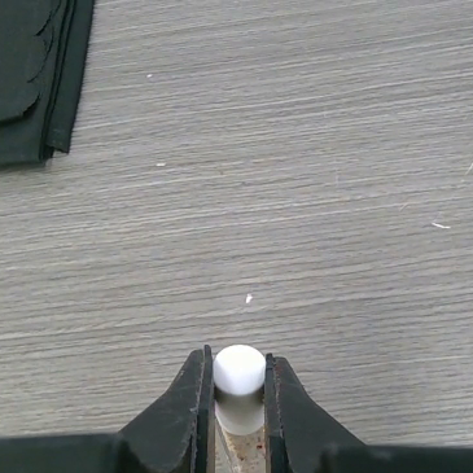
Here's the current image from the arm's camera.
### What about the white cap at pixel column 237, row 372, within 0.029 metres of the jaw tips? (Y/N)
Y

